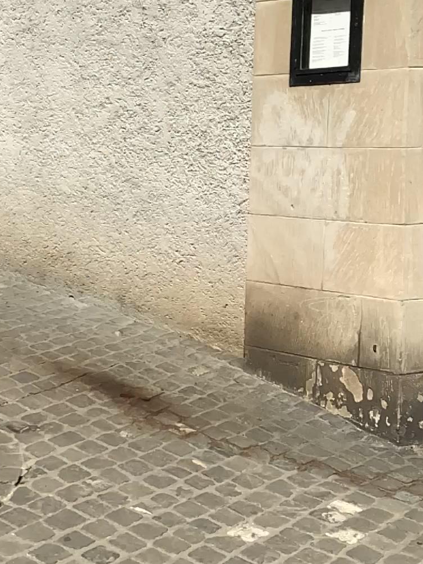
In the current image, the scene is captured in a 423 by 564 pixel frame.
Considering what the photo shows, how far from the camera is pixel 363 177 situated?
366 centimetres

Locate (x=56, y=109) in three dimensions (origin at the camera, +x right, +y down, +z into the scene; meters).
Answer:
(-0.82, -0.91, 4.77)

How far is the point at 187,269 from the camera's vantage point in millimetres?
4421

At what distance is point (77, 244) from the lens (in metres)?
4.83

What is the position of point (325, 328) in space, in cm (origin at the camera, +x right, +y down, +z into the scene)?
(49, 20, 382)

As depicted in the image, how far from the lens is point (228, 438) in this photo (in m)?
3.48

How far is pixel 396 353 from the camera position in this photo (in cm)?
367

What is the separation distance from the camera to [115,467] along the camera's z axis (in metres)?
3.14

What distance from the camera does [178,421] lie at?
141 inches

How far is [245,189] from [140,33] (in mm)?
974

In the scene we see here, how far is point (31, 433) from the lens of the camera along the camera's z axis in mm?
3338

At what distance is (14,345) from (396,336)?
1762 millimetres

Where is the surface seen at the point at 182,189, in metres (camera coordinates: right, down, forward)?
(-0.14, -0.45, 4.35)

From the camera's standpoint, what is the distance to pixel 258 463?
329 cm

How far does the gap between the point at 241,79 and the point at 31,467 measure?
196 cm
